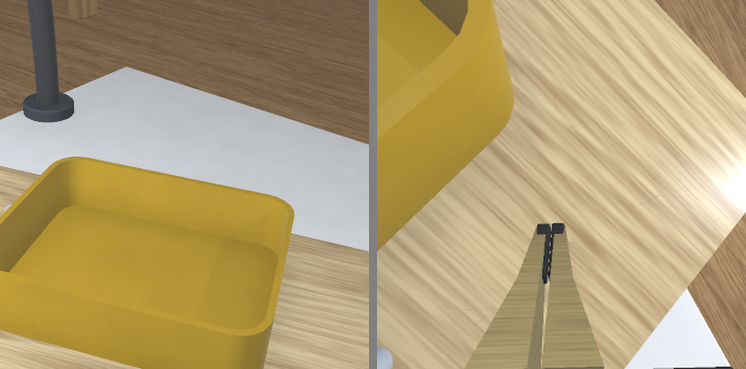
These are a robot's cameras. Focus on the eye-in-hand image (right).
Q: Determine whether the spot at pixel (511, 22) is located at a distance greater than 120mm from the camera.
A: yes
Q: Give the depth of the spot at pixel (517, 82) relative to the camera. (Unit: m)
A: 0.163m
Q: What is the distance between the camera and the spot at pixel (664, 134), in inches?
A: 6.7in
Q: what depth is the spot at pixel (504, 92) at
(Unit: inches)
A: 5.1in
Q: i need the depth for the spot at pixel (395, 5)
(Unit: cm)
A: 15.8cm
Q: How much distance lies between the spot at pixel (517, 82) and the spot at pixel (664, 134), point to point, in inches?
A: 4.4in
